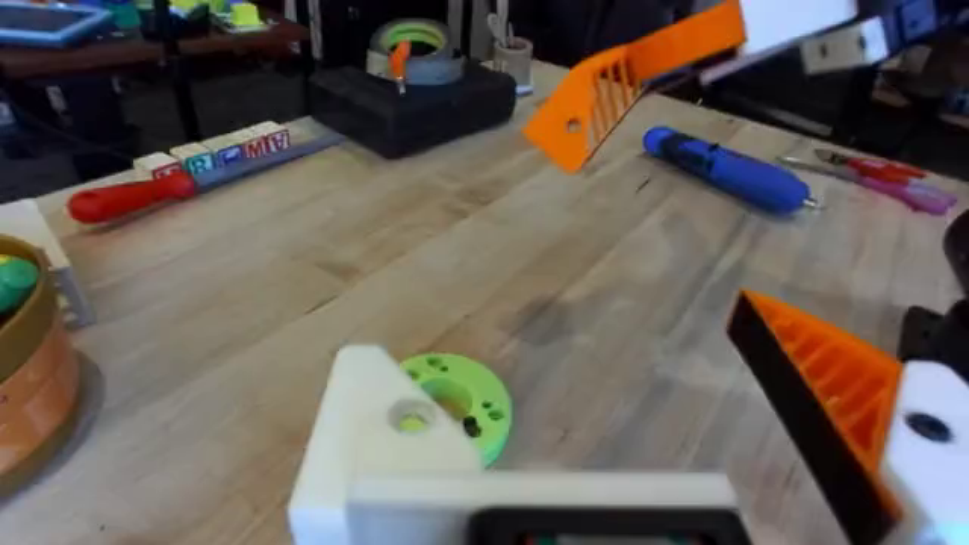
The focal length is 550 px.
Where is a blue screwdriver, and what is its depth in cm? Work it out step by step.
Position in the image: (727, 167)
Edge pixels: (721, 191), (735, 151)
Size in the image = √((735 - 721)² + (191 - 151)²) = 42 px
True size ≈ 4.7 cm
Depth = focal length · true size / size in the image = 550 · 4.7 / 42 = 61.5 cm
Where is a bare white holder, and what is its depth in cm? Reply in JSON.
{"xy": [379, 439], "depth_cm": 10.6}
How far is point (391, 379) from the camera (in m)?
0.121
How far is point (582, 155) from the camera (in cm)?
30.2
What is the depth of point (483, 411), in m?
0.339
